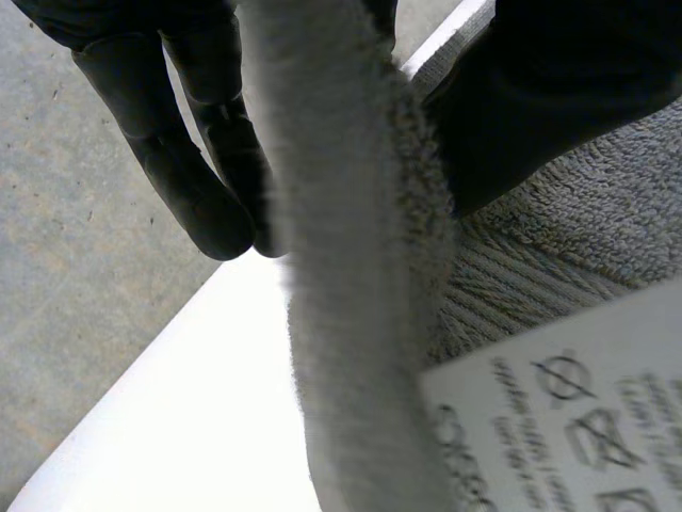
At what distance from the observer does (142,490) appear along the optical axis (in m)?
0.288

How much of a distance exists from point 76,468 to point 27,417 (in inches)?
4.90

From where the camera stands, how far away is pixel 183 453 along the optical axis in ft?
0.934

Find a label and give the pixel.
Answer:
(553,416)

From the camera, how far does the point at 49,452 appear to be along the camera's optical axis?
483 mm

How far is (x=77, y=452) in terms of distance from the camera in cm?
42.9

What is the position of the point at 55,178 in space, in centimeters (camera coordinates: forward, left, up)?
(45.3, 31.3, 8.8)

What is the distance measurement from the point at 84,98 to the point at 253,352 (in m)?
0.357

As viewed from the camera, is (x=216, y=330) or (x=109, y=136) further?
(x=109, y=136)

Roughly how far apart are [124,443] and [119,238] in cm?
23.6

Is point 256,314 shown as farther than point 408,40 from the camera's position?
No

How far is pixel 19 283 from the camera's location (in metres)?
0.450

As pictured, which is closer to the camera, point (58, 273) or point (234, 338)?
point (234, 338)

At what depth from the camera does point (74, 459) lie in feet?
1.385

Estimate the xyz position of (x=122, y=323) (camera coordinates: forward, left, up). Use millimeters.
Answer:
(504, 267, -78)

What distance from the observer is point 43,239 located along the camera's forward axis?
1.492ft

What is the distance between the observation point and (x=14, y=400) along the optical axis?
0.462m

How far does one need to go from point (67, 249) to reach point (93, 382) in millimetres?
162
